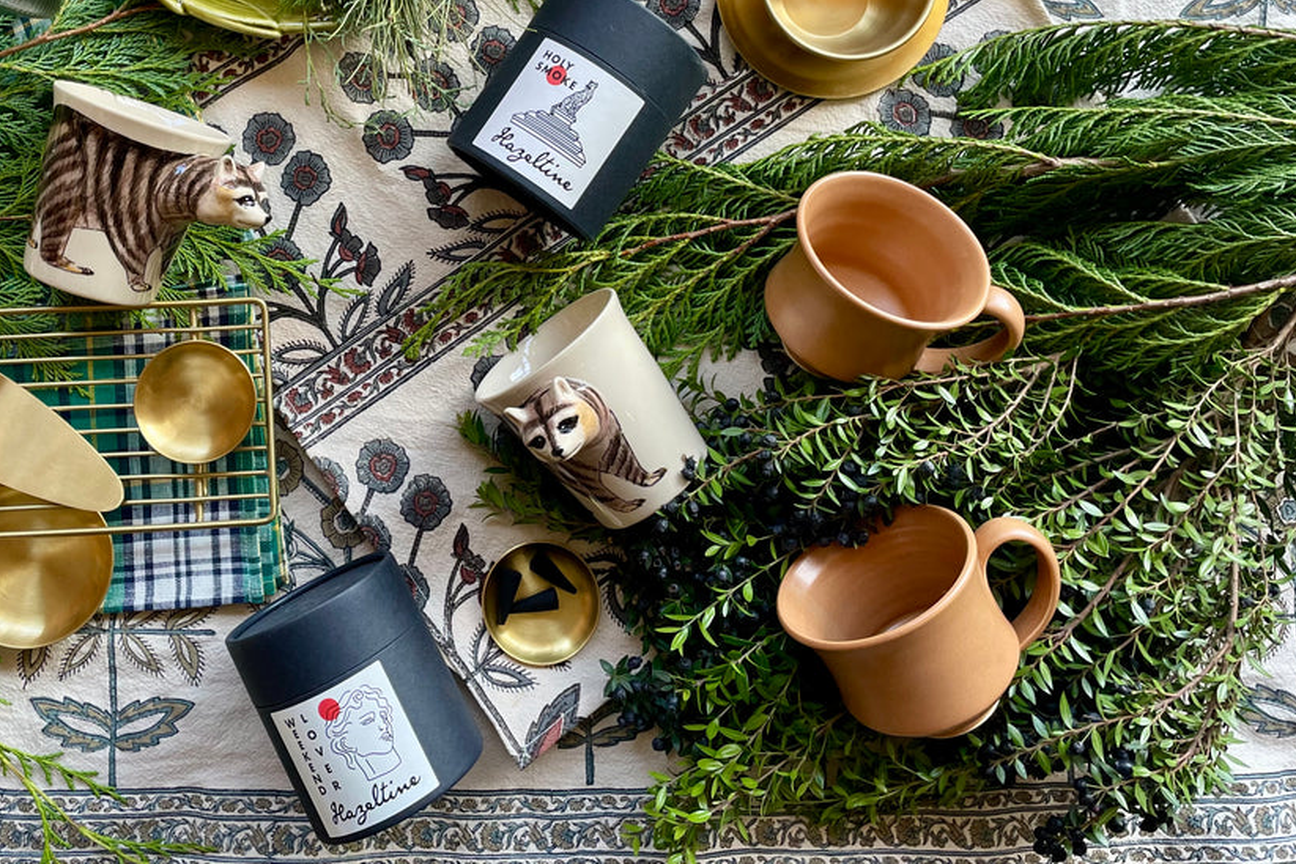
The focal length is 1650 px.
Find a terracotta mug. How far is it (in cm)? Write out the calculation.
Pixel: (917, 619)
Opposite edges: (786, 630), (1055, 606)
Apparent span = sqrt((1055 - 786)^2 + (630 - 606)^2) = 270 px
Physical span ≈ 11.7 cm
Distance = focal length * physical span / apparent span = 1650 * 11.7 / 270 = 71.5 cm
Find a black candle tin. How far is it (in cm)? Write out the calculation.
Pixel: (356, 697)
Opposite edges: (309, 581), (403, 819)
Apparent span = sqrt((403 - 309)^2 + (819 - 581)^2) = 256 px
Physical span ≈ 11.3 cm
Distance = focal length * physical span / apparent span = 1650 * 11.3 / 256 = 72.8 cm
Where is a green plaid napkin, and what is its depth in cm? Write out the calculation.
Pixel: (172, 483)
Opposite edges: (125, 315), (214, 605)
Apparent span = sqrt((214 - 125)^2 + (605 - 315)^2) = 303 px
Physical span ≈ 14.6 cm
Distance = focal length * physical span / apparent span = 1650 * 14.6 / 303 = 79.5 cm
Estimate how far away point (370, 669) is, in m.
0.731
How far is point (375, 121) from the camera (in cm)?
81.0
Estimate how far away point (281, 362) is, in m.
0.807
